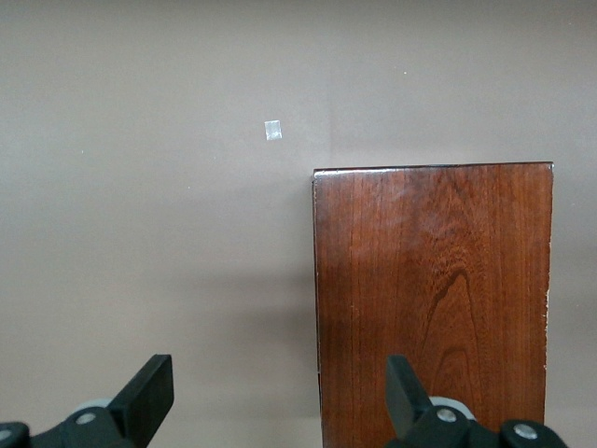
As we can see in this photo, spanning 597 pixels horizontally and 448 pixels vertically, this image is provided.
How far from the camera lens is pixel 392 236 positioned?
38.9 cm

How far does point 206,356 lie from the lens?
2.049 ft

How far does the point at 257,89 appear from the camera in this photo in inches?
22.71

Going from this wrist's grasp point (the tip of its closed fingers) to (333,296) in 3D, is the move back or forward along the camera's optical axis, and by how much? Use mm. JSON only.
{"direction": "forward", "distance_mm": 232}

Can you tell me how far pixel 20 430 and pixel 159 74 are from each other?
0.582m

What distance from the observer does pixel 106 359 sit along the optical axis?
62.6 centimetres

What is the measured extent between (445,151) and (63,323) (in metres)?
0.708

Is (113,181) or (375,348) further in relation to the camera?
(113,181)

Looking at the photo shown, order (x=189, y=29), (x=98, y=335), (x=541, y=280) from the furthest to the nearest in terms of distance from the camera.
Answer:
(x=98, y=335)
(x=189, y=29)
(x=541, y=280)

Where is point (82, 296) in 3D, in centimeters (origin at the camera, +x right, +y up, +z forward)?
(-37.5, -11.7, 61.5)

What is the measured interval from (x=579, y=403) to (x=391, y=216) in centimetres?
56.4

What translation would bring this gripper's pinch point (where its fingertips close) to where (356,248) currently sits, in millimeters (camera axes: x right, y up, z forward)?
(70, 40, 226)

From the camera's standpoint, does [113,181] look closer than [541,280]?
No

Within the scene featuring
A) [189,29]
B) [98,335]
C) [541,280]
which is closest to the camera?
[541,280]

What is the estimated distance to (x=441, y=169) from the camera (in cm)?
38.2

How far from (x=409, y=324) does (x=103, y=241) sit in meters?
0.505

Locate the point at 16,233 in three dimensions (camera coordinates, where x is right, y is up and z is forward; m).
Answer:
(-0.481, -0.010, 0.604)

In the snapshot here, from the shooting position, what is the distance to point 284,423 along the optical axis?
0.638m

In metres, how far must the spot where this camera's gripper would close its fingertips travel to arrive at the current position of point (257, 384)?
0.515

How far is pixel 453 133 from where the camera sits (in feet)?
1.916

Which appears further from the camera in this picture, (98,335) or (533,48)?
(98,335)

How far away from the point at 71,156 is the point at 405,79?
1.829ft

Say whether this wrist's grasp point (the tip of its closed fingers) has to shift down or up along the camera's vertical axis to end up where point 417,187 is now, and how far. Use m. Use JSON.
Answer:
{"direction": "up", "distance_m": 0.106}

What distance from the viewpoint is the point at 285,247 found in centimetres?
60.4

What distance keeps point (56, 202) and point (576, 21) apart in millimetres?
886

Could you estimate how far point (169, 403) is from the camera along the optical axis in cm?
14.7

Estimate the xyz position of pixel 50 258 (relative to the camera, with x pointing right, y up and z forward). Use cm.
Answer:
(-42.5, -5.1, 60.8)
